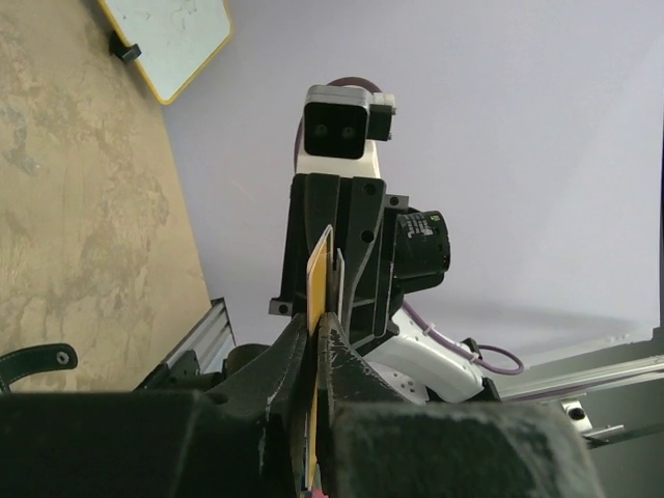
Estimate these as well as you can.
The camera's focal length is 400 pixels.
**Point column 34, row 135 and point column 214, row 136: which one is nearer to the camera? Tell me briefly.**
That would be point column 34, row 135.

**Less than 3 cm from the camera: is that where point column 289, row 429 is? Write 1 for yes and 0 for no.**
0

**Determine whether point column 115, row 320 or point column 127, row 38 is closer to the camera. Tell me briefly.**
Point column 115, row 320, it seems.

